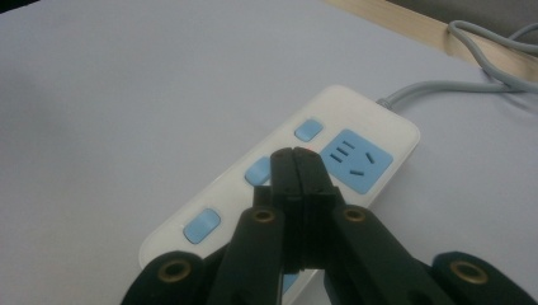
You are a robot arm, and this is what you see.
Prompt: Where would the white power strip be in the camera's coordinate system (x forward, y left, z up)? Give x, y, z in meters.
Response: [0.166, -0.058, 0.009]

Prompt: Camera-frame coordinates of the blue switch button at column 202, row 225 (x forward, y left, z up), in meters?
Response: [0.135, 0.032, -0.035]

